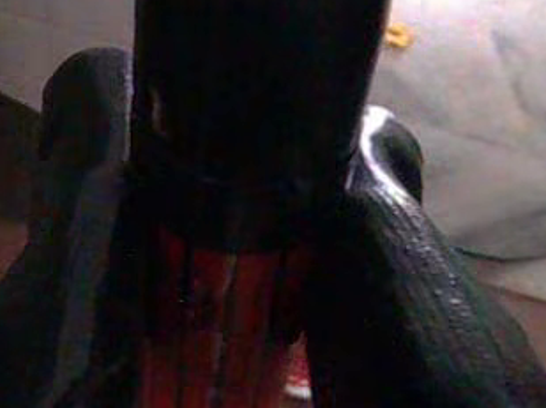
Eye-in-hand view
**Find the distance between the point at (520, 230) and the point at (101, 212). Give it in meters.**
They're about 1.15 meters apart.

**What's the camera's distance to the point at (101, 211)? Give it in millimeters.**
73 millimeters.

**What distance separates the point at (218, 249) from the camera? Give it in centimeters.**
8 centimeters or so.

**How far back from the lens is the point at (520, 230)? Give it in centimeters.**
The depth is 116 centimeters.

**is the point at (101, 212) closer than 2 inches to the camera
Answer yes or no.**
No

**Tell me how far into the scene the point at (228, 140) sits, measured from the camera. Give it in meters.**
Its depth is about 0.07 meters.

